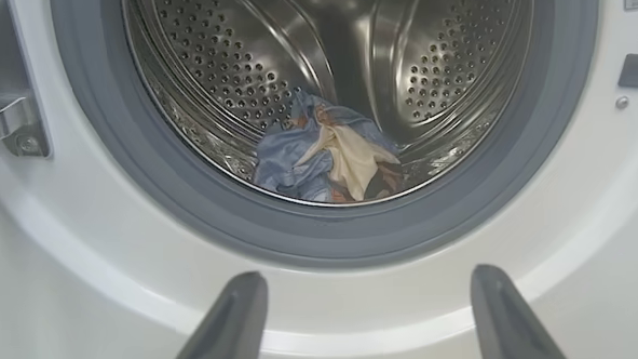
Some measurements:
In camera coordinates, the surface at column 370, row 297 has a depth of 43 centimetres.
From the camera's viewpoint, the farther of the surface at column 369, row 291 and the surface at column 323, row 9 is the surface at column 323, row 9.
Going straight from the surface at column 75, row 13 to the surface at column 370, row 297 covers 29 centimetres.
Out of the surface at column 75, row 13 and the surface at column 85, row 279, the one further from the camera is the surface at column 85, row 279.
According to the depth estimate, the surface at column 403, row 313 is 43 centimetres from the camera.
